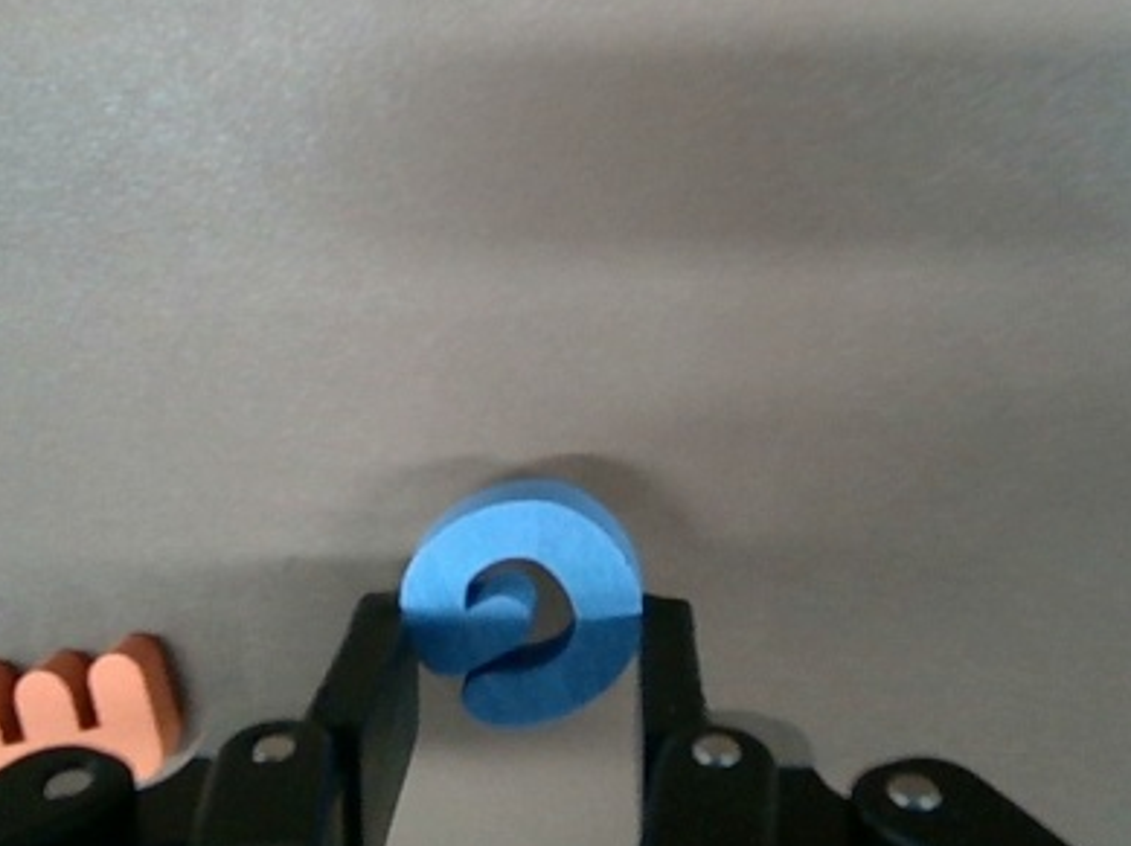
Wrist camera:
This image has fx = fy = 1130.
In this photo, with respect to the orange letter at pixel <65, 713>, does the round blue letter at pixel <518, 600> appear left or right?
right

is the round blue letter at pixel <518, 600> less than 1 cm across
(yes/no)
No

